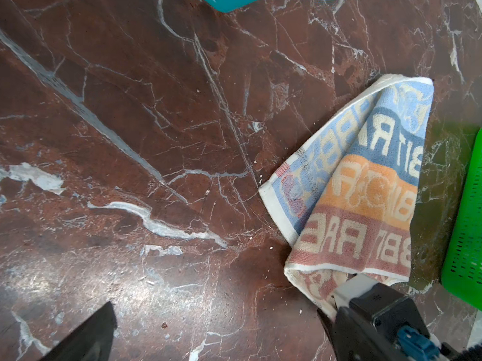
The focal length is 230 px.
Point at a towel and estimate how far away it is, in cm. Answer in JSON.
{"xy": [339, 195], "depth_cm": 26.3}
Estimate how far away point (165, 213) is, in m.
0.198
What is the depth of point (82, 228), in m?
0.172
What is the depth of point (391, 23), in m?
0.293
